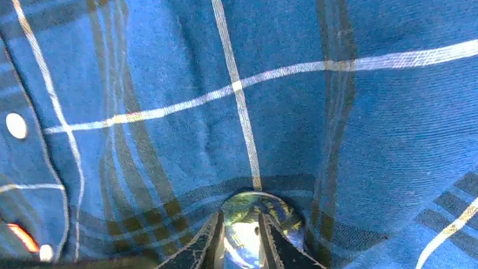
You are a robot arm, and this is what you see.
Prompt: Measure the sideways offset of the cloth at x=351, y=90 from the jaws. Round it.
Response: Probably 0.03 m right.

